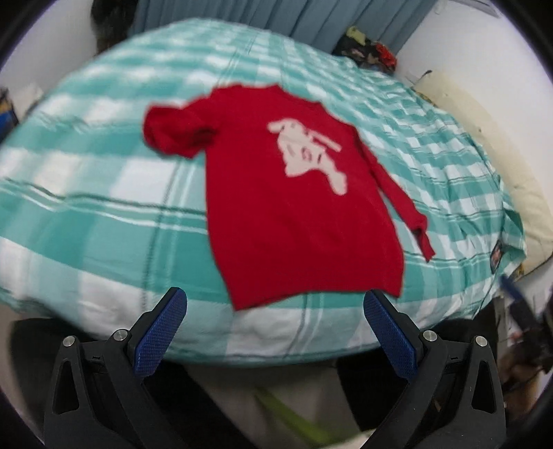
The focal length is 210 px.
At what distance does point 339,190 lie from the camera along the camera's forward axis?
1.079 feet

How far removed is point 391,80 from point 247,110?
155.5 centimetres

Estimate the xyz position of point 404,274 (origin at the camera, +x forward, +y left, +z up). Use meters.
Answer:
(0.309, -0.223, -0.079)

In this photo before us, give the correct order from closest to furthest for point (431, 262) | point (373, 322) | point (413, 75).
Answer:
point (373, 322) → point (431, 262) → point (413, 75)

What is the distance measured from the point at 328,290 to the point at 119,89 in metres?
0.549

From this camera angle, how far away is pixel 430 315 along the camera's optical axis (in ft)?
1.103

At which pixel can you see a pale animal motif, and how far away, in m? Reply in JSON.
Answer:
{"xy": [308, 155], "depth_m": 0.354}

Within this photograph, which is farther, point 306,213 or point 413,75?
point 413,75

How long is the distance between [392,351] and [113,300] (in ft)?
0.738

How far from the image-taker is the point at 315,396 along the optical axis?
1.901 feet

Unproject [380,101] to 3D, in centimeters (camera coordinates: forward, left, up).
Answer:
(88.5, -56.8, 67.8)

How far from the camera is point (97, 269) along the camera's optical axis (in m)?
0.154

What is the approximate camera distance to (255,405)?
0.502m

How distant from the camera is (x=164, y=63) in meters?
0.393

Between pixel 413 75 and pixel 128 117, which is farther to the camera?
pixel 413 75

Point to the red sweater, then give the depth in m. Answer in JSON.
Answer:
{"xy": [294, 214], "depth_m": 0.269}

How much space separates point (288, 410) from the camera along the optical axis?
0.361 meters

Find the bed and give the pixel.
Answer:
[86,207]

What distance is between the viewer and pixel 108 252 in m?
0.166

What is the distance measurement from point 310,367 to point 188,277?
2.176ft
